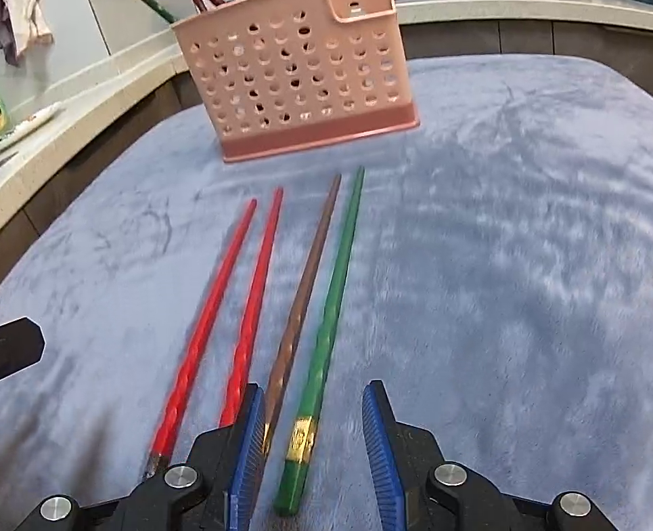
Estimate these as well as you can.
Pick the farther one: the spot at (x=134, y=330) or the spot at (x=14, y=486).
the spot at (x=134, y=330)
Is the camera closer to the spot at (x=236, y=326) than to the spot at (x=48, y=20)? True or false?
true
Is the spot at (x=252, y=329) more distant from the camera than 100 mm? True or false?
true
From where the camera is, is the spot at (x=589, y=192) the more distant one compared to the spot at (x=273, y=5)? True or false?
false
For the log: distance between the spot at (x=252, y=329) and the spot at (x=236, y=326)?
14 mm
